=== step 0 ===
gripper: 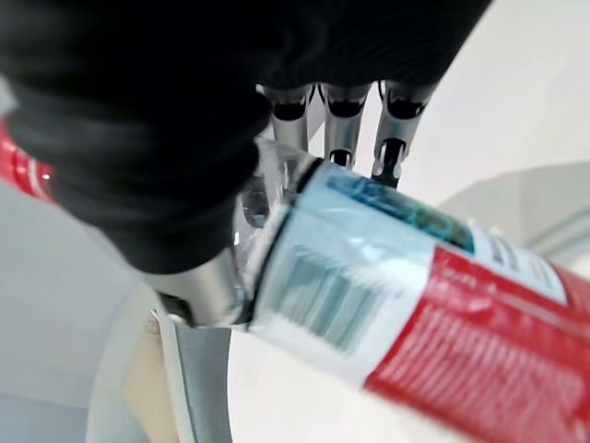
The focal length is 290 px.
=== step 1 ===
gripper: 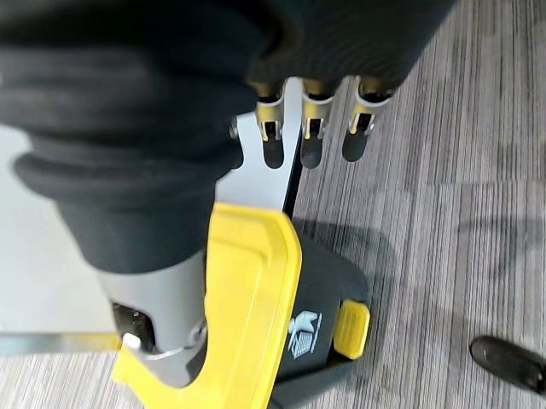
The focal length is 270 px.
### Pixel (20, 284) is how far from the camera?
About 367 millimetres

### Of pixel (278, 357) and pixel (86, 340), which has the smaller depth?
Pixel (278, 357)

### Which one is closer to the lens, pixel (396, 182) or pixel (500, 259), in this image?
Pixel (500, 259)

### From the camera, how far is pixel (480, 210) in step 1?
About 550 millimetres

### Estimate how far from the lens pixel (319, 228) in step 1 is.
About 752 millimetres

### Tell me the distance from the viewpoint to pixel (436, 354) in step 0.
About 70 millimetres

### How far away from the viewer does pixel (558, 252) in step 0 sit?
About 157 millimetres

